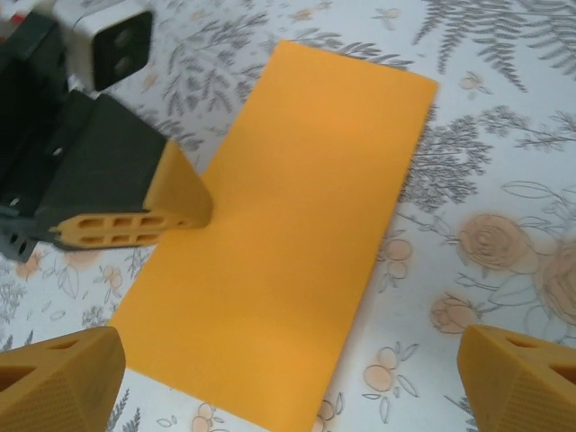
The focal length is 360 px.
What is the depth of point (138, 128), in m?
0.153
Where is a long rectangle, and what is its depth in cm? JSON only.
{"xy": [288, 234], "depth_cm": 18.5}
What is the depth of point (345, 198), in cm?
18.8
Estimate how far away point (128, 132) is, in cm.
15.0
